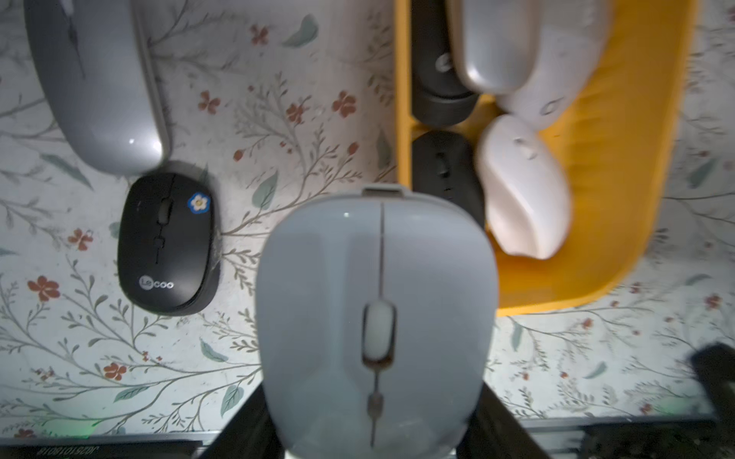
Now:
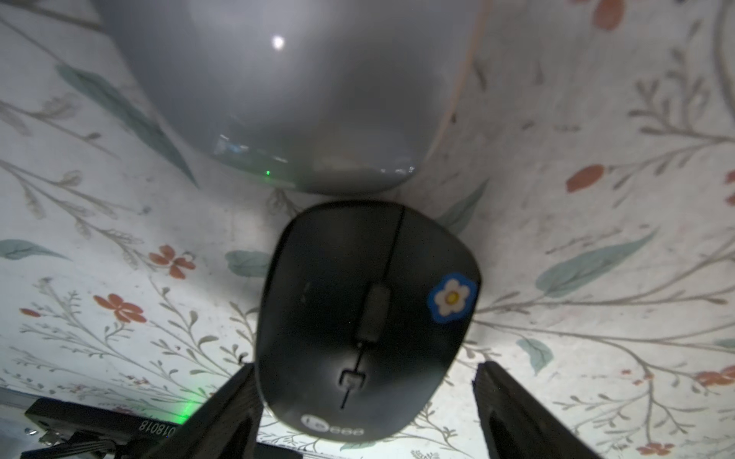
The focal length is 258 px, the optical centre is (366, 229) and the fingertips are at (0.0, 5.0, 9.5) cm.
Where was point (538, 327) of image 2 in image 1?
[270, 230]
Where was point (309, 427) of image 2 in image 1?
[143, 287]
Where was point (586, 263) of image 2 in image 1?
[265, 189]
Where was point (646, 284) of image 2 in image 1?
[294, 192]
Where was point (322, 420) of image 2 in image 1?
[149, 277]
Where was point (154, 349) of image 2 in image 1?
[63, 324]
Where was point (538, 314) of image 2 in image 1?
[266, 222]
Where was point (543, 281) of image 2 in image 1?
[255, 202]
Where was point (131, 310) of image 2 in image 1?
[51, 287]
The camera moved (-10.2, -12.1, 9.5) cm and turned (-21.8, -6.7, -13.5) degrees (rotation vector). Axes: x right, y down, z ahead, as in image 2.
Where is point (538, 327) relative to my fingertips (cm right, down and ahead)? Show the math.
Match in image 1: (270, 230)
Lens distortion: small
With the camera's turn undone = (270, 230) rotated by (21.8, 6.7, 13.5) degrees = (311, 109)
Parallax in x = 311 − 538 = -227 px
Pixels from centre = 311 − 366 = -55 px
Depth = (focal length × move right − pixels from centre × move ahead) / parallax = (258 × (-10.2) − (-55) × 9.5) / (-227) = (-2631.6 − (-522.5)) / (-227) = -2109.1 / (-227) = 9.3 cm
Right of the camera ≈ 6.2 cm
Down from the camera ≈ 3.3 cm
Offset = (right, down, depth) − fingertips = (6.2, 3.3, 9.3) − (0.0, 5.0, 9.5) = (6.2, -1.7, -0.2) cm
Between the fingers? no
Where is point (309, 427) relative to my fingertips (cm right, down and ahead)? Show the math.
Match in image 1: (143, 287)
Lens distortion: small
With the camera's turn undone = (143, 287) rotated by (21.8, 6.7, 13.5) degrees = (191, 140)
Parallax in y = 140 − 427 = -287 px
Pixels from centre = 140 − 229 = -89 px
Depth = (focal length × move down − pixels from centre × move ahead) / parallax = (258 × (-12.1) − (-89) × 9.5) / (-287) = (-3121.8 − (-845.5)) / (-287) = -2276.3 / (-287) = 7.9 cm
Right of the camera ≈ -1.7 cm
Down from the camera ≈ 5.7 cm
Offset = (right, down, depth) − fingertips = (-1.7, 5.7, 7.9) − (0.0, 5.0, 9.5) = (-1.7, 0.7, -1.6) cm
Between the fingers? yes
